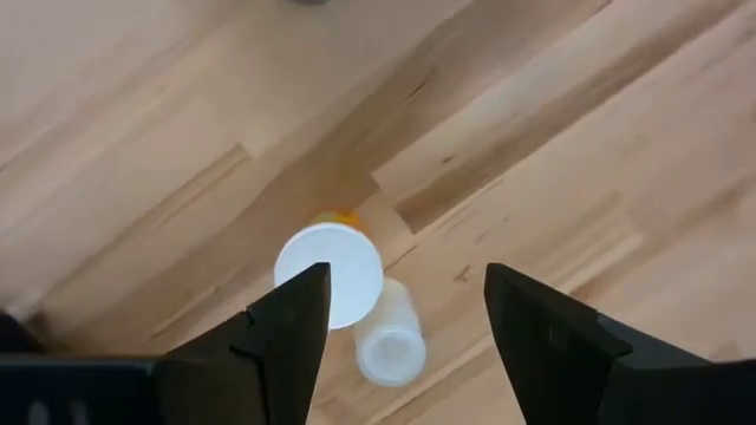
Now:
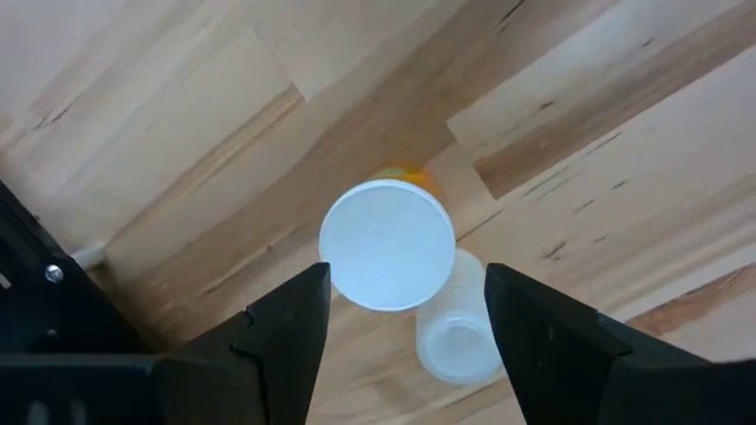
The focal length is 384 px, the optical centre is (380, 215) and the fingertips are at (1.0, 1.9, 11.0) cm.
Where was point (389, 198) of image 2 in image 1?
[331, 237]
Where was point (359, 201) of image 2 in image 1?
[307, 241]
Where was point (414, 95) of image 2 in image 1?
[343, 152]
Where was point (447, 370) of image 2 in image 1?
[382, 374]
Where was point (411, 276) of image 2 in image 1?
[349, 298]
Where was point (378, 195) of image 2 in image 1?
[322, 235]
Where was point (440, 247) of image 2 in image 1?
[371, 275]
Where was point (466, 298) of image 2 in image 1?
[394, 314]
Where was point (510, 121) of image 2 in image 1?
[422, 171]
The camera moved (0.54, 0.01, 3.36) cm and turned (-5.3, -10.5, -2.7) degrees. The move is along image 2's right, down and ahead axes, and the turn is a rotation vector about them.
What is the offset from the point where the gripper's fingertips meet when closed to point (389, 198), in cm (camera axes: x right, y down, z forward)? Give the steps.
In image 1: (331, 237)
Lens distortion: small, but the shift is too small to rely on once the turn is undone
Estimated depth ≈ 11.3 cm
Right of the camera = (x − centre x) × depth ÷ focal length = (389 − 380) × 11.3 ÷ 384 = 0.3 cm
Down from the camera = (y − centre y) × depth ÷ focal length = (198 − 215) × 11.3 ÷ 384 = -0.5 cm
Offset = (right, down, depth) − fingertips = (0.3, -0.5, 11.3) − (1.0, 1.9, 11.0) = (-0.7, -2.4, 0.3) cm
If I closed now, would that point be between the fingertips? no
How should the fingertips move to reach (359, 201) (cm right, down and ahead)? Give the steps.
In image 1: (307, 241)
Lens distortion: small
With the camera's turn undone = (307, 241) rotated by (5.3, 10.5, 2.7) degrees = (378, 203)
Shift in x = 378 − 359 = 19 px
Pixels from centre = 378 − 380 = -2 px
Depth = (focal length × move right − pixels from centre × move ahead) ÷ shift = (384 × 0.54 − (-2) × 3.36) ÷ 19 = (207.36 − (-6.72)) ÷ 19 = 214.08 ÷ 19 = 11.3 cm
Right of the camera = (x − centre x) × depth ÷ focal length = (359 − 380) × 11.3 ÷ 384 = -0.6 cm
Down from the camera = (y − centre y) × depth ÷ focal length = (201 − 215) × 11.3 ÷ 384 = -0.4 cm
Offset = (right, down, depth) − fingertips = (-0.6, -0.4, 11.3) − (1.0, 1.9, 11.0) = (-1.6, -2.3, 0.3) cm
If I closed now, would that point be between the fingertips? no
